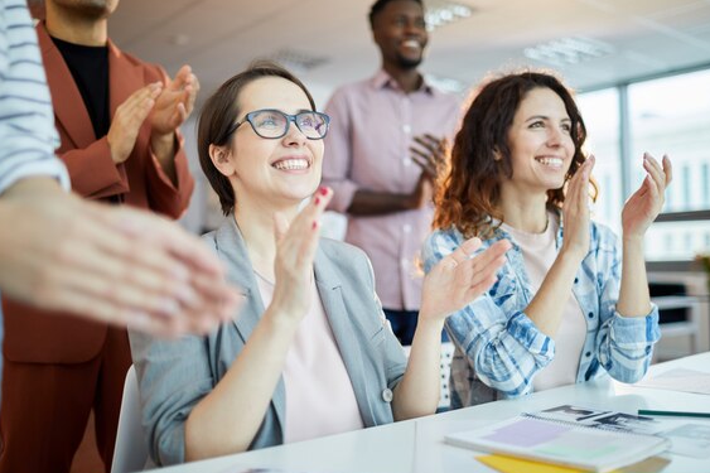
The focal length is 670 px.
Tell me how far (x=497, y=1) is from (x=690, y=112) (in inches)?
129

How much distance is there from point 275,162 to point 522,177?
0.80 meters

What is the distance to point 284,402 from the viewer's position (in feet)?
3.97

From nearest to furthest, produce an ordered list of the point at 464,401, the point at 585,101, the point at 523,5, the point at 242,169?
the point at 242,169 → the point at 464,401 → the point at 523,5 → the point at 585,101

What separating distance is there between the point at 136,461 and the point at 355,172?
178cm

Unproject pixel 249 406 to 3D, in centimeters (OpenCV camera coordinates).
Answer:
(-17, 27, 106)

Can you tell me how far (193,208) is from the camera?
30.3 feet

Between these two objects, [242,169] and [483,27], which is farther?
[483,27]

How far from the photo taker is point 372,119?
9.26 ft

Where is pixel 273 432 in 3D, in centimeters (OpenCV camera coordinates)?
(-15, 35, 119)

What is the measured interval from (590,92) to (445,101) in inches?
240

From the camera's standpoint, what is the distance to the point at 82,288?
1.68ft

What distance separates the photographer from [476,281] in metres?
1.35

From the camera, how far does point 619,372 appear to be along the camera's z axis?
5.34 ft

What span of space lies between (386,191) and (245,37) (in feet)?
13.6

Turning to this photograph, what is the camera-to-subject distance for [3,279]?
0.52 m

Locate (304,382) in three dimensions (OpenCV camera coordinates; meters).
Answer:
(-0.10, 0.28, 1.29)

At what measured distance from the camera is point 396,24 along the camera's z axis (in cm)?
295

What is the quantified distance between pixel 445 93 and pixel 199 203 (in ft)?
22.0

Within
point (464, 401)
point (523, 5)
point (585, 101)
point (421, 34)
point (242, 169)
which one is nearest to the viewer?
point (242, 169)

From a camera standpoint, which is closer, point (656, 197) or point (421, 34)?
point (656, 197)

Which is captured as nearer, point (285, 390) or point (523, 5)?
point (285, 390)

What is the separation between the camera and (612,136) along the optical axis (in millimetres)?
8190
